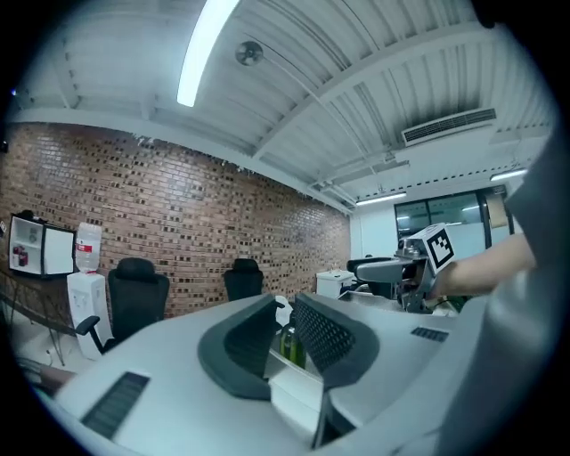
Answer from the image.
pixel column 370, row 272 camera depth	20.8 centimeters
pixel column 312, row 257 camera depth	352.3 centimeters
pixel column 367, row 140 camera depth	230.1 centimeters
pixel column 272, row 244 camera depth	275.7 centimeters
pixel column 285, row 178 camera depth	325.5 centimeters
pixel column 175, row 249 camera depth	161.8 centimeters
